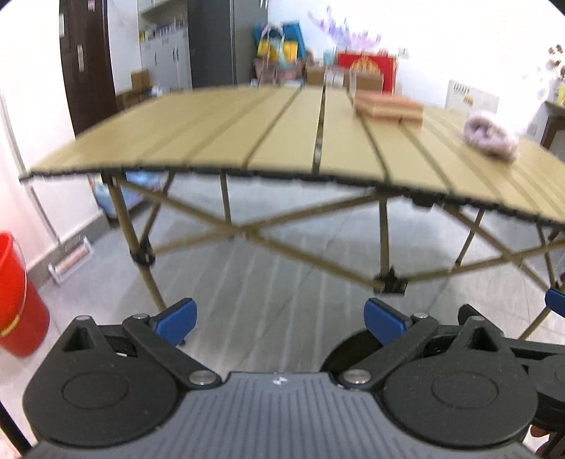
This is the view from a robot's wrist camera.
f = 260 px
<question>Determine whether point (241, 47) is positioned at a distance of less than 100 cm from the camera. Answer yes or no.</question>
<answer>no</answer>
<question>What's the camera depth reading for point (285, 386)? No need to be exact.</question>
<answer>6 cm, roughly.</answer>
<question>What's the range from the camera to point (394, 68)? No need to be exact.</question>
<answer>Around 139 cm.</answer>
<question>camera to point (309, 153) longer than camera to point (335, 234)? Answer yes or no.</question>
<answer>no</answer>
